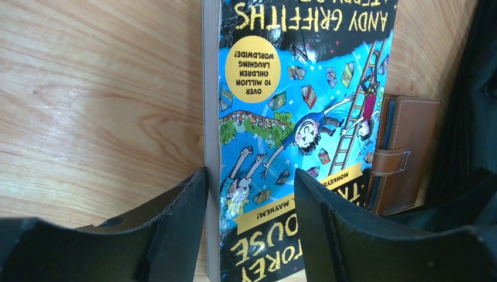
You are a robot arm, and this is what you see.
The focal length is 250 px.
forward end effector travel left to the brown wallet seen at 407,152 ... 5.0 cm
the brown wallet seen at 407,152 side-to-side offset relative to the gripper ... Right: 13.4 cm
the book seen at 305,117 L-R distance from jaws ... Right: 3.1 cm
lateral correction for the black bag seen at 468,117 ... Right
